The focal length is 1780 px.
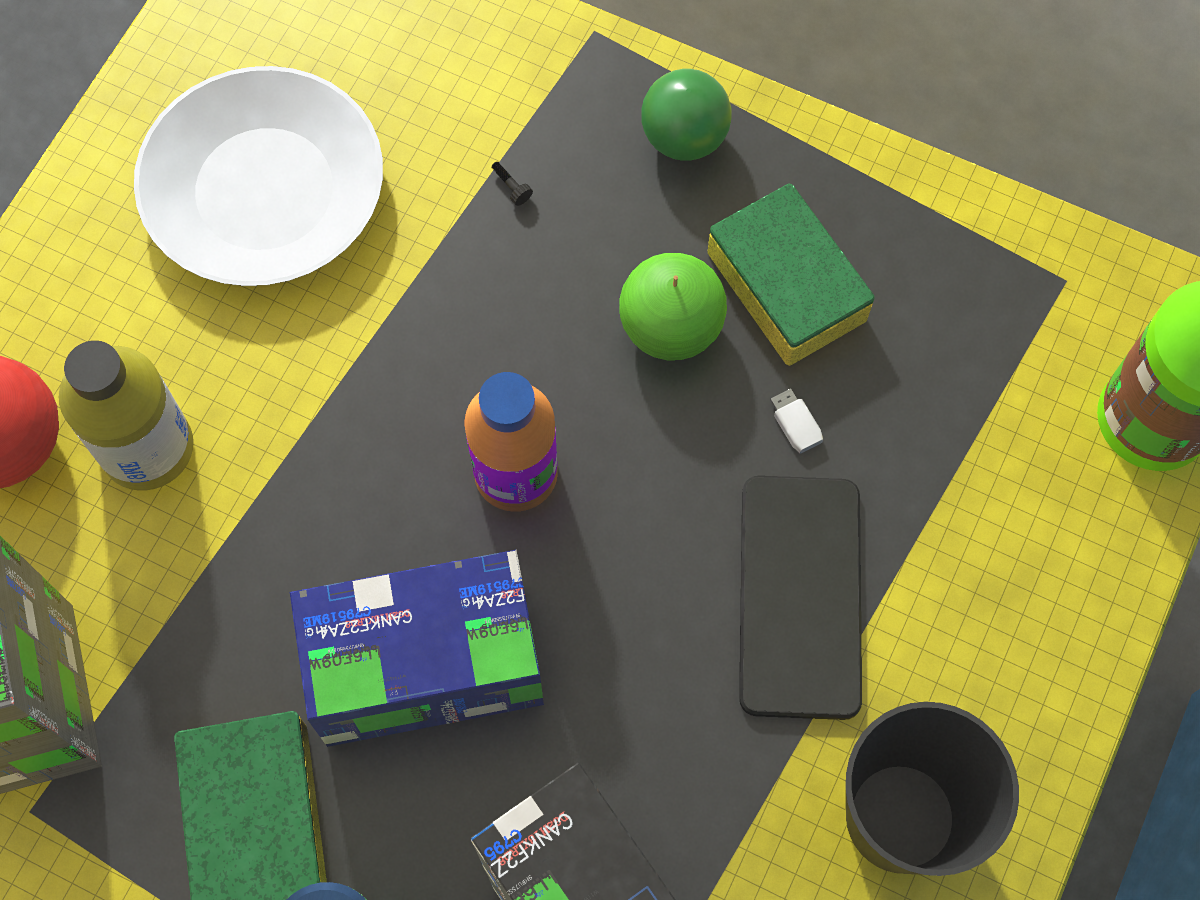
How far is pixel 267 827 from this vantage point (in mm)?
958

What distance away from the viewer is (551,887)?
79.1 centimetres

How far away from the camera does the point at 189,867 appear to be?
3.118 feet

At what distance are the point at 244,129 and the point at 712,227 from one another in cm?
31.0

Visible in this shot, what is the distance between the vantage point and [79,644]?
102.6 centimetres

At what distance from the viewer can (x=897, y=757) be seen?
986mm

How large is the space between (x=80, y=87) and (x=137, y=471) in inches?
46.50

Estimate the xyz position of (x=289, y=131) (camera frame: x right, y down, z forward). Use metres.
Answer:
(-0.199, -0.204, 1.142)

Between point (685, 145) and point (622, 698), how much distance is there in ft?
1.12

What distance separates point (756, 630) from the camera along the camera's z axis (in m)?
1.02

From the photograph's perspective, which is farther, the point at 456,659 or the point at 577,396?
the point at 577,396

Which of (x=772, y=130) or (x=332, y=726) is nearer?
(x=332, y=726)

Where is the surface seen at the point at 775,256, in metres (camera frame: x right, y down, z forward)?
(0.106, -0.117, 1.078)

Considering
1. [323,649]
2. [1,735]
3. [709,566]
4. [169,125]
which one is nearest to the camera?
[1,735]

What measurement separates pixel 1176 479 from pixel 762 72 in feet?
1.98

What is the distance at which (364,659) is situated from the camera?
949 mm

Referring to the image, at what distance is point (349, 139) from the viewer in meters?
1.13
